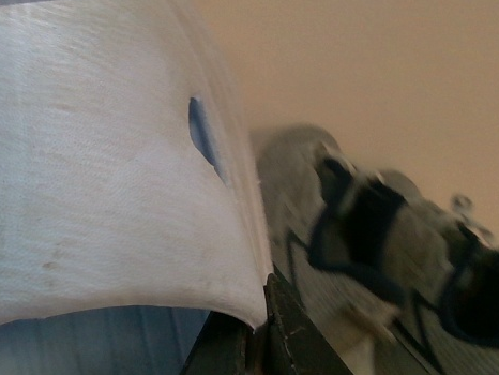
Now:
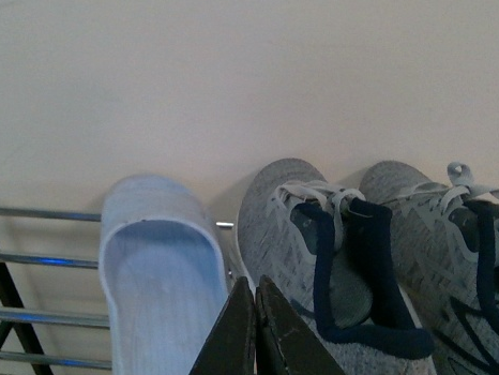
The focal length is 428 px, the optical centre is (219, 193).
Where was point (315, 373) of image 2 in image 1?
on the gripper
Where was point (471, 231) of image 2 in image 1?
moved
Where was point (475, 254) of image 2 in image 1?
moved
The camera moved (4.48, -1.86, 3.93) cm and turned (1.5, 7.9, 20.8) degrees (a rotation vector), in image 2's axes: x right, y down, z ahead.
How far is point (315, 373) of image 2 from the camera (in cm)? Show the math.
Match in image 1: it moves with the camera, so can't triangulate
Depth by eye ~ 6.8 cm
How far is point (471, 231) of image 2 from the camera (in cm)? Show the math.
Match in image 1: it moved, so can't triangulate
Depth by eye ~ 23.1 cm
